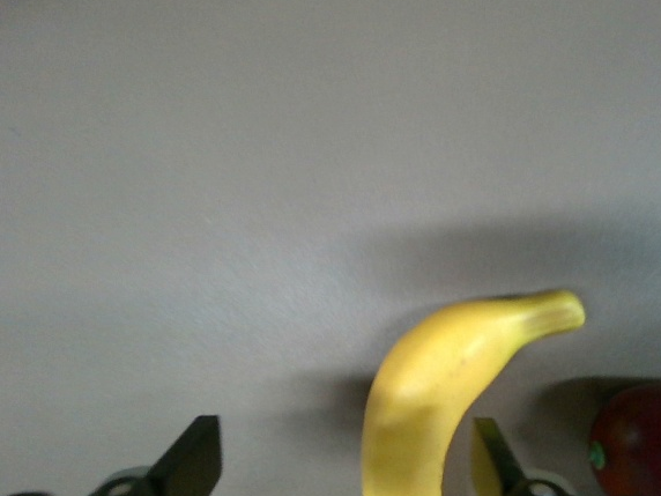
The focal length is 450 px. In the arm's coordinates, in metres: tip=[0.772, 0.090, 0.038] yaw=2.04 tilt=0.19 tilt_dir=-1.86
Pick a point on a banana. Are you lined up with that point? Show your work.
Banana: pixel (440, 367)
Where the gripper would land: (363, 413)
Error right in the image ≈ 0.035 m
Error up in the image ≈ 0.026 m
Image right, in the arm's axes = (cos(yaw), sin(yaw)) = (cos(2.04), sin(2.04)) = (-0.452, 0.892)
Image up, in the arm's axes = (-sin(yaw), cos(yaw)) = (-0.892, -0.452)
Move = error right × image right + error up × image up = 0.035 × (-0.452, 0.892) + 0.026 × (-0.892, -0.452) = (-0.039, 0.019) m
Goal = tip + move = (0.772, 0.090) + (-0.039, 0.019) = (0.733, 0.109) m
Distance to move = √((-0.039)² + 0.019²) = 0.043 m
Lined up (within 0.02 m)? 0.043 ≥ 0.02, so no
